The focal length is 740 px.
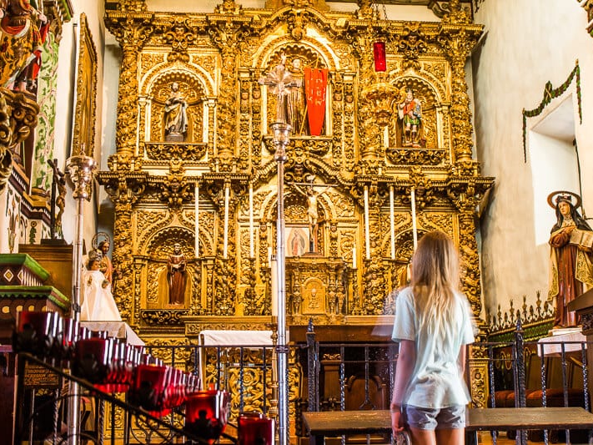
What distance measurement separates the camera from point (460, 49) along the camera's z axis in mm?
13918

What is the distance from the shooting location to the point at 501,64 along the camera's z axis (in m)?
13.3

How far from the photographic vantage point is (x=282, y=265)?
18.7 feet

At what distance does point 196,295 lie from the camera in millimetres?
12435

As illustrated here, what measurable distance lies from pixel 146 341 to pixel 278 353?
684 cm

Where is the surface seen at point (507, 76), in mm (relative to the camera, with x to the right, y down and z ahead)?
(3716, -2570, 13051)

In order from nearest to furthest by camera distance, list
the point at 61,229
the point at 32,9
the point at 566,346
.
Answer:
1. the point at 32,9
2. the point at 566,346
3. the point at 61,229

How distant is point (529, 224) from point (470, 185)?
142cm

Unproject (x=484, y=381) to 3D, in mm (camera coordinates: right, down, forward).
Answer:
(3076, 2611, 12152)

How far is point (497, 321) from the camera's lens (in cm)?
1279

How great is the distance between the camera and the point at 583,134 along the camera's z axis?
33.9 ft

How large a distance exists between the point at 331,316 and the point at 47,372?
5.96 m

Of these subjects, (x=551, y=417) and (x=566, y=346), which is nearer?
(x=551, y=417)

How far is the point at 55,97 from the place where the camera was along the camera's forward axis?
10133 millimetres

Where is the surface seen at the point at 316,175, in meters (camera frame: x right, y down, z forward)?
(0.35, -0.83, 13.17)

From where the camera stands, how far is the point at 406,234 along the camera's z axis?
13236 mm

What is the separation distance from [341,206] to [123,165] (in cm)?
382

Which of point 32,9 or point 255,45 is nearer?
point 32,9

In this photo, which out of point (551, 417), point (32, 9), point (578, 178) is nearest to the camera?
point (551, 417)

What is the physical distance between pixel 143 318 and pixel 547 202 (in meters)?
6.51

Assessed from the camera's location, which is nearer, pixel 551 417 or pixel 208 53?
pixel 551 417

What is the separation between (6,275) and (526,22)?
967 cm

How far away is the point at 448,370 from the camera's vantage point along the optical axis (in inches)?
133
